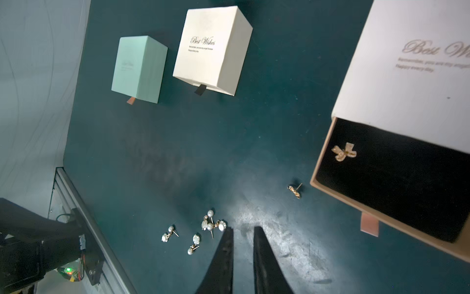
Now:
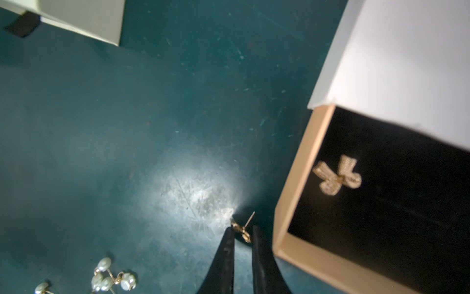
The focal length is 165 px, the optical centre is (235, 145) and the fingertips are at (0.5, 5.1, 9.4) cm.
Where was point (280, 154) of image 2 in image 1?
[317, 148]
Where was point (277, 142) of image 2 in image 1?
[315, 141]
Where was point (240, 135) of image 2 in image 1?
[293, 138]
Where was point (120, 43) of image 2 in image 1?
[234, 95]
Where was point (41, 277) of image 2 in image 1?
[171, 223]
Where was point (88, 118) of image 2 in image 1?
[212, 133]
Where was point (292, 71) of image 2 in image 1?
[324, 104]
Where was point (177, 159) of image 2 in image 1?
[257, 153]
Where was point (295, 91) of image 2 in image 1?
[325, 114]
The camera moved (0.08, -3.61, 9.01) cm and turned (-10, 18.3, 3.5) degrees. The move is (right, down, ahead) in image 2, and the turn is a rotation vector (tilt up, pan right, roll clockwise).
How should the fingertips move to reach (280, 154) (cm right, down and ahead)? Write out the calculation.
Match in image 1: (317, 148)
Lens distortion: small
Corrected for the turn = (317, 148) rotated by (10, -18.3, -3.5) degrees = (258, 117)
Parallax in y = 117 − 154 = -37 px
Pixels from centre = 117 − 145 = -28 px
Depth = (focal length × move down − pixels from centre × move ahead) ÷ parallax = (165 × (-3.61) − (-28) × 9.01) ÷ (-37) = (-595.65 − (-252.28)) ÷ (-37) = -343.37 ÷ (-37) = 9.3 cm
Right of the camera = (x − centre x) × depth ÷ focal length = (280 − 235) × 9.3 ÷ 165 = 2.5 cm
Down from the camera = (y − centre y) × depth ÷ focal length = (154 − 145) × 9.3 ÷ 165 = 0.5 cm
Offset = (right, down, depth) − fingertips = (2.5, 0.5, 9.3) − (0.5, 5.1, 9.4) = (2.0, -4.6, -0.1) cm
Between the fingers? no
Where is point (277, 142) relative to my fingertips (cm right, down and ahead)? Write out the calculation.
Match in image 1: (315, 141)
Lens distortion: small
Corrected for the turn = (315, 141) rotated by (10, -18.3, -3.5) degrees = (257, 110)
Parallax in y = 110 − 142 = -32 px
Pixels from centre = 110 − 145 = -35 px
Depth = (focal length × move down − pixels from centre × move ahead) ÷ parallax = (165 × (-3.61) − (-35) × 9.01) ÷ (-32) = (-595.65 − (-315.35)) ÷ (-32) = -280.3 ÷ (-32) = 8.8 cm
Right of the camera = (x − centre x) × depth ÷ focal length = (277 − 235) × 8.8 ÷ 165 = 2.2 cm
Down from the camera = (y − centre y) × depth ÷ focal length = (142 − 145) × 8.8 ÷ 165 = -0.2 cm
Offset = (right, down, depth) − fingertips = (2.2, -0.2, 8.8) − (0.5, 5.1, 9.4) = (1.7, -5.3, -0.6) cm
Between the fingers? no
